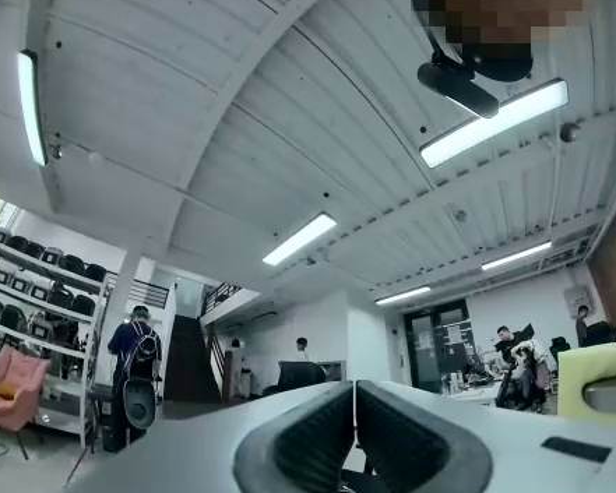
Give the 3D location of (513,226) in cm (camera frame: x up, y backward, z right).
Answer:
(41.8, -226.0, 301.3)

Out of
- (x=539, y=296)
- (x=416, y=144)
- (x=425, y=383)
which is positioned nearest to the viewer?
(x=416, y=144)

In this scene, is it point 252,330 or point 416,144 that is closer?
point 416,144

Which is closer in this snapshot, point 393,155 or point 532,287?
point 393,155

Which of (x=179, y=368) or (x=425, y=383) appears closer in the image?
(x=425, y=383)

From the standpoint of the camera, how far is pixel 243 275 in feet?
12.655

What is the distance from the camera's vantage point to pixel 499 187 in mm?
1807

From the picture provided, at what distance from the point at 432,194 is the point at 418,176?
28.0 centimetres

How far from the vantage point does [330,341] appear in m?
3.909

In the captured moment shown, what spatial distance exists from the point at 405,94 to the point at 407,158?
1.994 feet

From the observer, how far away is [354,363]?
3457 mm

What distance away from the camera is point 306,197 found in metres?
2.355

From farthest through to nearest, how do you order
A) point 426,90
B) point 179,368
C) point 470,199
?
point 179,368 > point 470,199 > point 426,90

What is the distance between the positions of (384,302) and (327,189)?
2705 mm

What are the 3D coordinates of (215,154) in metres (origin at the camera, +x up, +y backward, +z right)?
(0.875, -1.943, -0.881)

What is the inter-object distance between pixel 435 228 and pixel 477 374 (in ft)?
7.199

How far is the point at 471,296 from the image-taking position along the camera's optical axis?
385.7cm

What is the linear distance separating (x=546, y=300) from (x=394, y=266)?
140.90 inches

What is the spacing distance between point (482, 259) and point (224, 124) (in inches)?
160.79

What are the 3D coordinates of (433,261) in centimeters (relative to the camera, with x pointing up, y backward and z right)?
(-23.0, -333.3, 223.8)

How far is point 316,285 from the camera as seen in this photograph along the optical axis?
14.230ft

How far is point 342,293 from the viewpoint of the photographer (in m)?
4.170

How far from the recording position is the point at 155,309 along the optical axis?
676.7 centimetres
